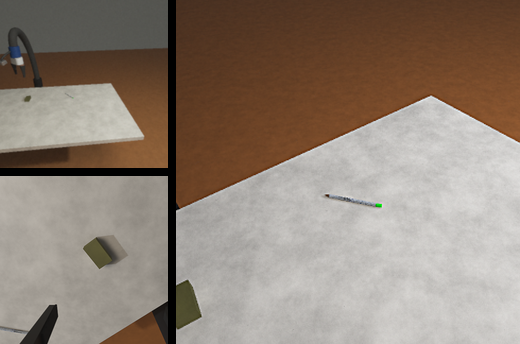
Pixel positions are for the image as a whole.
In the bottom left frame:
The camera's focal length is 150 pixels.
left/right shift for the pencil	277mm left
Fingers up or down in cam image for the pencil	down
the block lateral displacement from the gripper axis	20mm left
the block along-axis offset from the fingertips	193mm
